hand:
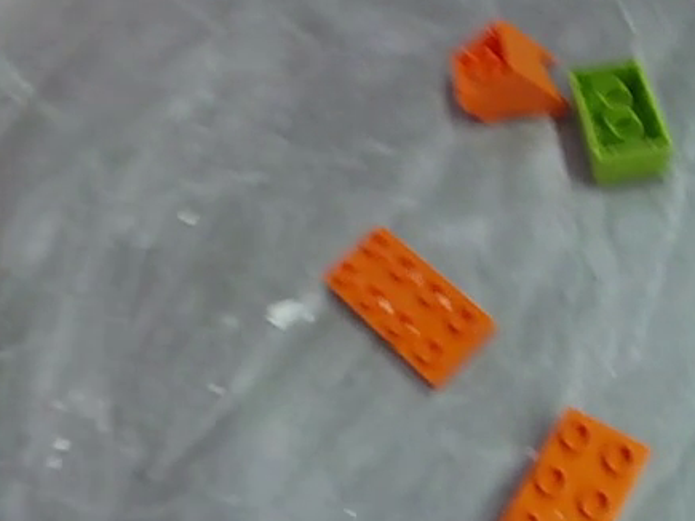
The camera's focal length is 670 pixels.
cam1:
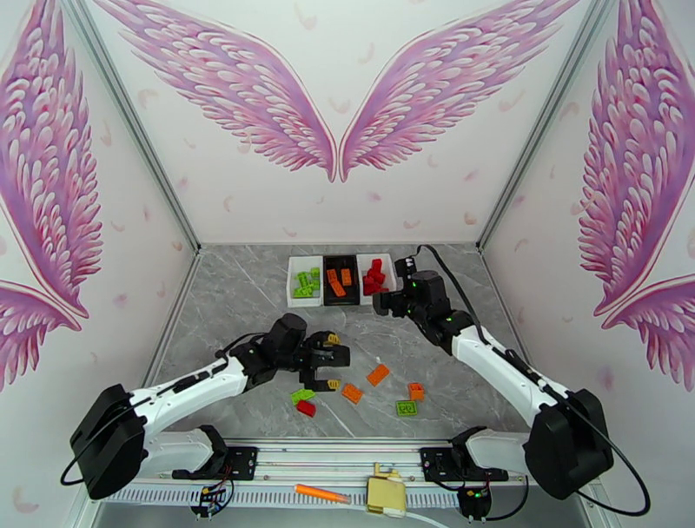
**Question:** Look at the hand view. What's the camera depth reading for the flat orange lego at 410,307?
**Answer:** Approximately 246 millimeters

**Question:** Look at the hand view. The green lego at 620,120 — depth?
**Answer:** Approximately 242 millimeters

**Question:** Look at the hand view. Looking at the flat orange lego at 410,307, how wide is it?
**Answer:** Approximately 32 millimeters

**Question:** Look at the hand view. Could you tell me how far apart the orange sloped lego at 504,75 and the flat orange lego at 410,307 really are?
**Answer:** Approximately 104 millimeters

